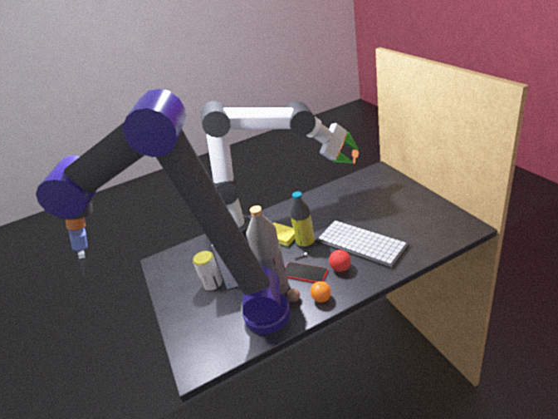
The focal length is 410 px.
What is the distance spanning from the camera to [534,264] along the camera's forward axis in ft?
7.874

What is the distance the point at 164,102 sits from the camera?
2.850 ft

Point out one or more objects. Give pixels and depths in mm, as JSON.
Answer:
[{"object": "bottle", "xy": [301, 223], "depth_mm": 1407}, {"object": "keyboard", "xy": [363, 244], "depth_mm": 1415}, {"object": "can", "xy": [207, 270], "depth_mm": 1337}]

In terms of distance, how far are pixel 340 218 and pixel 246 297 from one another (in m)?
0.583

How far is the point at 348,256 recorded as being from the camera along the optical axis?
1.325 m

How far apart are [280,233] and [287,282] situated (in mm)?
248

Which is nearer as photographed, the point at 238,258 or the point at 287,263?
the point at 238,258

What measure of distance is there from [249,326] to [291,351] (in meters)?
1.123

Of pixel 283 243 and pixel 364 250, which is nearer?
pixel 364 250

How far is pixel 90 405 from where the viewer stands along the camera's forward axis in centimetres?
219.6

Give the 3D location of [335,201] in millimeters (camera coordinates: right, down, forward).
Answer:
(233, -32, 1682)

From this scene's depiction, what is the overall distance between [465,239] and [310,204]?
612mm

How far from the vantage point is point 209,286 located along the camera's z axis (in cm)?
137.4

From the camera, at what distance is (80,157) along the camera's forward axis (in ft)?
3.155

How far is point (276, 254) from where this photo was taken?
1230 mm

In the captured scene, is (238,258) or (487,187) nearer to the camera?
(238,258)

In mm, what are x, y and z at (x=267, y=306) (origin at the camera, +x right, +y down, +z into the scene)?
(-30, 267, 1148)

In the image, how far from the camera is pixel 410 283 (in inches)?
81.77
